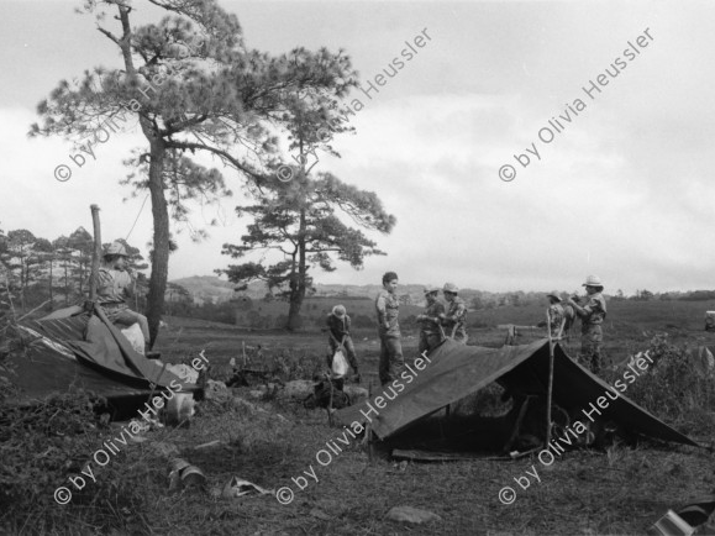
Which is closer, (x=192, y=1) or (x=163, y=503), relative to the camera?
(x=163, y=503)

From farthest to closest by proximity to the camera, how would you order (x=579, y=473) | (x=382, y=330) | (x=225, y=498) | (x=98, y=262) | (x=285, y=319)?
(x=285, y=319), (x=382, y=330), (x=98, y=262), (x=579, y=473), (x=225, y=498)

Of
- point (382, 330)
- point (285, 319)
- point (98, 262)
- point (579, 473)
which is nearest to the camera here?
point (579, 473)

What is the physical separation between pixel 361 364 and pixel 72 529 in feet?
36.6

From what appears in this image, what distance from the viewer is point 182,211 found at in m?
18.5

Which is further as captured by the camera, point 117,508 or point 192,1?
point 192,1

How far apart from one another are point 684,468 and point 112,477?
4.28 metres

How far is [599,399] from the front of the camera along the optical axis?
22.2 feet

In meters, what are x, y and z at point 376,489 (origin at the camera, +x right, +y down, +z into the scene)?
(0.13, 1.57, 5.59)

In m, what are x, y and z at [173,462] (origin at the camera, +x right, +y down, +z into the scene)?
(-1.27, 1.34, 5.44)

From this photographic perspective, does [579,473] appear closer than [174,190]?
Yes

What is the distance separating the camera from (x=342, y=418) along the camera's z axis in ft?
25.5

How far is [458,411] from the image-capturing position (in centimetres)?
814

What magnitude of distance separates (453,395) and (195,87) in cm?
1010

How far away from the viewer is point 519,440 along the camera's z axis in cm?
672

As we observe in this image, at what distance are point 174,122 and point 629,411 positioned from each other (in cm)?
1175

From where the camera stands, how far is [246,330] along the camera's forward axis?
1195 inches

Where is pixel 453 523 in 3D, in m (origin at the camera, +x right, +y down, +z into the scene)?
(0.59, 1.57, 4.85)

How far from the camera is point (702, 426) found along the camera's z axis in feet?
25.2

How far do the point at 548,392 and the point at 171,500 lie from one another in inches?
125

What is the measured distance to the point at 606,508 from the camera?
506 centimetres

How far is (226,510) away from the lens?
4.76 m

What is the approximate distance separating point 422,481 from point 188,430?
8.39 feet
